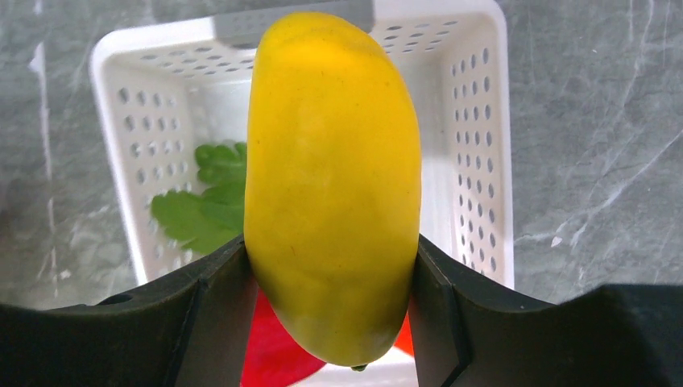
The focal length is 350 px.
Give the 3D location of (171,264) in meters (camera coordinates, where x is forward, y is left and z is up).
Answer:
(0.216, 0.110, -0.045)

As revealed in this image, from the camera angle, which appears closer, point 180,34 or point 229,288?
point 229,288

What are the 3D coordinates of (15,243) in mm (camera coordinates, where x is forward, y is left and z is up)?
(275, 264, -41)

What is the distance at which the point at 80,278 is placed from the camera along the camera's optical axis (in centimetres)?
28.1

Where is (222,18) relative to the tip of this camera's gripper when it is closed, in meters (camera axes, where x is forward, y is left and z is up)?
(0.022, 0.056, 0.104)

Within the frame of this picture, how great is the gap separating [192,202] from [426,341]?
7.01 inches

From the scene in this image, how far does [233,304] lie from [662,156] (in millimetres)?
330

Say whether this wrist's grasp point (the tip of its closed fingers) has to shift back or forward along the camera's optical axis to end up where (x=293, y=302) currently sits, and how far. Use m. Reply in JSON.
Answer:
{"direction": "back", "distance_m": 0.033}

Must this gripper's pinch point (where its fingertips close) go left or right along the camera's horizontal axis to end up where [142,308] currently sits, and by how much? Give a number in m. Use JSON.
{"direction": "left", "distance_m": 0.032}

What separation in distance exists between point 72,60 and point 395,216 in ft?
0.92

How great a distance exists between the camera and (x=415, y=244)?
0.11m

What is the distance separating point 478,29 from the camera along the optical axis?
0.619 ft

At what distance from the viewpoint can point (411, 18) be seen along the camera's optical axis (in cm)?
17.4

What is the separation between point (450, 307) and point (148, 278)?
0.588 ft

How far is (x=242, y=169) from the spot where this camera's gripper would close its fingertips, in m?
0.14

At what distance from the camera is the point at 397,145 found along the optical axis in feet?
0.33

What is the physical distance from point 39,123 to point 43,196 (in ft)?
0.18

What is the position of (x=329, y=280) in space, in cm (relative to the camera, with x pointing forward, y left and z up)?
(10.7, 0.6, -2.7)

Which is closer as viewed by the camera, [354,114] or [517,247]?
[354,114]

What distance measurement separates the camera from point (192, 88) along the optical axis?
10.00 inches

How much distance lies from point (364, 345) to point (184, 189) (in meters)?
0.18

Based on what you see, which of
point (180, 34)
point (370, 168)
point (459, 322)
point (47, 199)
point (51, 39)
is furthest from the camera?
point (47, 199)

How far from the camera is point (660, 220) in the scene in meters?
0.28

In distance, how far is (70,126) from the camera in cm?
26.0

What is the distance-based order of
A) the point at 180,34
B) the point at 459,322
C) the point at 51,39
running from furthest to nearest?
the point at 51,39 → the point at 180,34 → the point at 459,322

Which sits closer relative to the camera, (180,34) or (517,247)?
(180,34)

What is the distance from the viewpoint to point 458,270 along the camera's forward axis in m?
0.10
